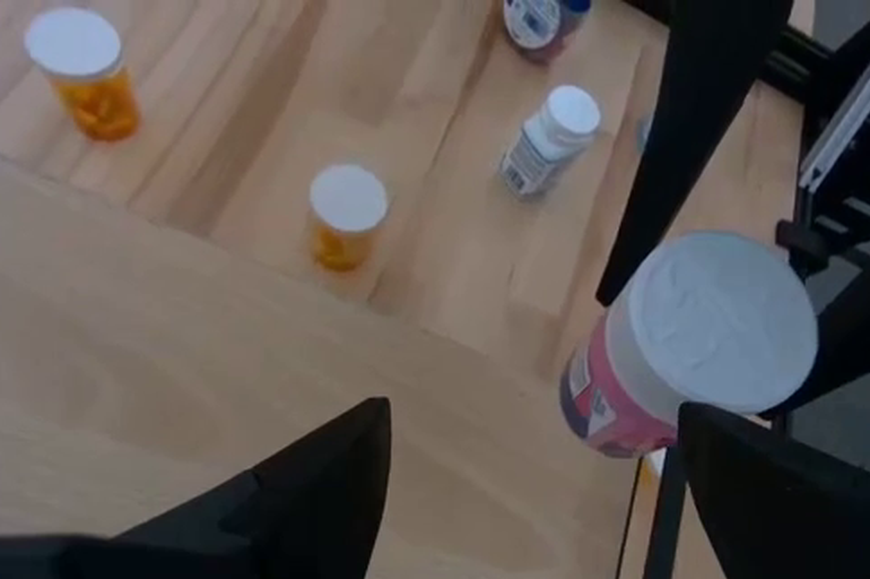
[request] Which direction, right or left, gets the white bottle at 558,131 over to the orange medicine bottle at 72,42? Format: JSON
[reply] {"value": "left"}
[request] Which vertical direction in the frame gets the orange medicine bottle at 72,42 over to the white bottle at 558,131? Format: JSON
[reply] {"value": "down"}
